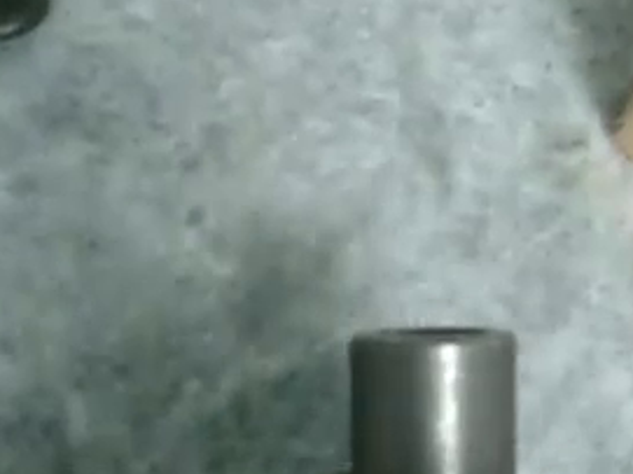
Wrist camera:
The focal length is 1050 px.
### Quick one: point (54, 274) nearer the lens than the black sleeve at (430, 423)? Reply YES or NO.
NO

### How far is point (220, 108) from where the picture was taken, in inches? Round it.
approximately 7 inches

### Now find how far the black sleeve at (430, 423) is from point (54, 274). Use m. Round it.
approximately 0.08 meters

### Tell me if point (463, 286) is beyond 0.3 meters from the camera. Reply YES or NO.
NO

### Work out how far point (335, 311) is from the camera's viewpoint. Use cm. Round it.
approximately 17 centimeters

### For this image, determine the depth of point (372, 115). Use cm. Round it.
approximately 19 centimeters

